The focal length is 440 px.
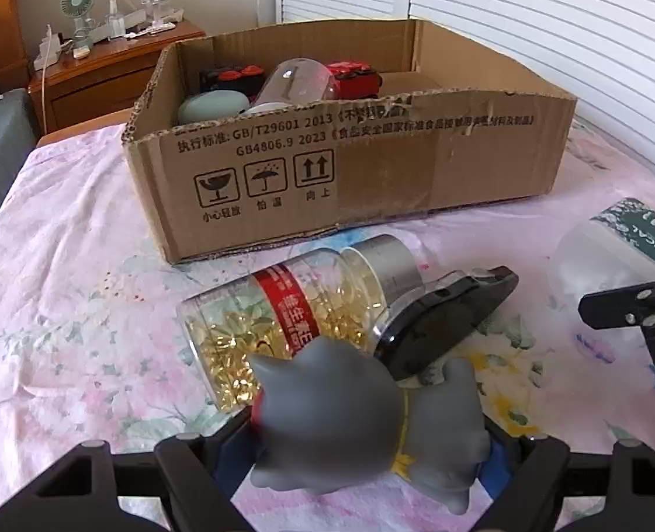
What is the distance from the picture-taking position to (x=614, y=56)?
1.344 ft

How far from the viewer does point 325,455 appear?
112 mm

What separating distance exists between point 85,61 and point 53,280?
94.4 cm

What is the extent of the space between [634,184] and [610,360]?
7.73 inches

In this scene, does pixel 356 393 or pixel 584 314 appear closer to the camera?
pixel 356 393

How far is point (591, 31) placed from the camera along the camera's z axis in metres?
0.42

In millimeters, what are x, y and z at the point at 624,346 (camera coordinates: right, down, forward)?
(149, 37, 179)

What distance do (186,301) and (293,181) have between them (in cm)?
8.6

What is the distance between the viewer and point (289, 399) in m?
0.11

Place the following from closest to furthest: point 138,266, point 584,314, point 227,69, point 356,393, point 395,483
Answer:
1. point 356,393
2. point 395,483
3. point 584,314
4. point 138,266
5. point 227,69

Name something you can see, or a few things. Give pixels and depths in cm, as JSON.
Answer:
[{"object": "orange-brown wooden nightstand", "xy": [105, 72], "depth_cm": 89.7}]

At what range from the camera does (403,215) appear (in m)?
0.25

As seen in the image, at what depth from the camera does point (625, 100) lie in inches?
16.57

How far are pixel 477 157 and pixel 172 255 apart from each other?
6.84 inches

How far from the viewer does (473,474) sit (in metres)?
0.11

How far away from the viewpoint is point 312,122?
0.19 m

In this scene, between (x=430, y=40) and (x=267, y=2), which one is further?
(x=267, y=2)

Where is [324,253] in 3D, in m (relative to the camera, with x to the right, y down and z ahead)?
(-0.001, -0.005, 0.171)
